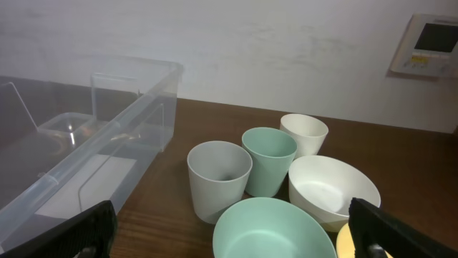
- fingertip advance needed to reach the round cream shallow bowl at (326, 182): 9.0 inches
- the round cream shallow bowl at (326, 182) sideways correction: 6.2 inches to the right
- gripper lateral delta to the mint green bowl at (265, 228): 1.8 inches to the right
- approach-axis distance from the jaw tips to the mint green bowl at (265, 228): 5.2 inches
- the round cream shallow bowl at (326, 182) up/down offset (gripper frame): 6.3 inches down
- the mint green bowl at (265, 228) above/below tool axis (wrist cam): 6.1 inches down
